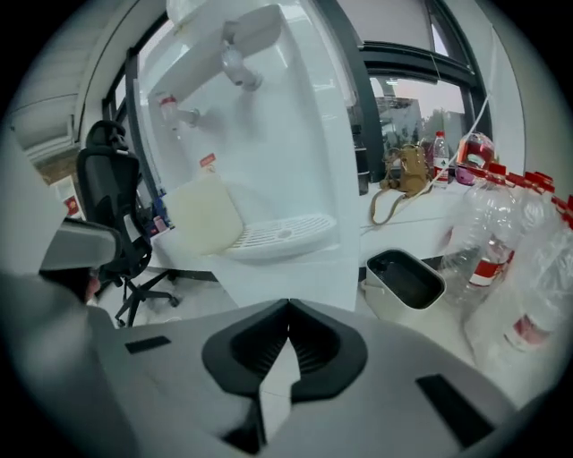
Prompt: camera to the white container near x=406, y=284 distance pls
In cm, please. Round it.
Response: 35

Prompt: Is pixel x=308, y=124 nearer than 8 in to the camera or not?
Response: Yes.

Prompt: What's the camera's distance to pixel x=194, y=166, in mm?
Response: 187

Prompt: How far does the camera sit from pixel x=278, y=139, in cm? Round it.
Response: 15

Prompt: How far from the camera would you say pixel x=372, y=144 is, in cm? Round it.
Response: 48

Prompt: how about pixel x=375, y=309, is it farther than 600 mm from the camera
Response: No.

